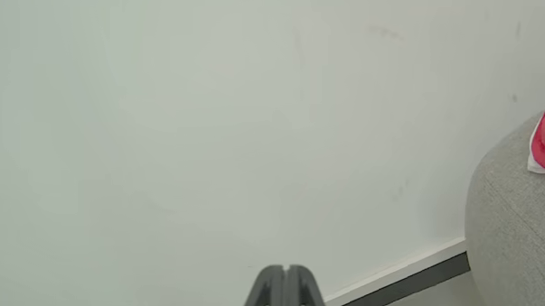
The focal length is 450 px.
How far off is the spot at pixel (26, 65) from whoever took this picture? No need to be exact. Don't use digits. Sixty-five centimetres.
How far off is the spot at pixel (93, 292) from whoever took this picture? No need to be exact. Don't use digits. Seventy-eight centimetres.
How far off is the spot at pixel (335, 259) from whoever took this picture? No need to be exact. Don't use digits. Seventy-four centimetres.
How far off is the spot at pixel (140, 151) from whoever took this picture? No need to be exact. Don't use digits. Sixty-nine centimetres.
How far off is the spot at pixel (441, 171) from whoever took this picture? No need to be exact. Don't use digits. Sixty-eight centimetres.
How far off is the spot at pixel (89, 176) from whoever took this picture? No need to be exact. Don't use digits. Seventy centimetres.
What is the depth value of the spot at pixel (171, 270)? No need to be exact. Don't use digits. Seventy-six centimetres.
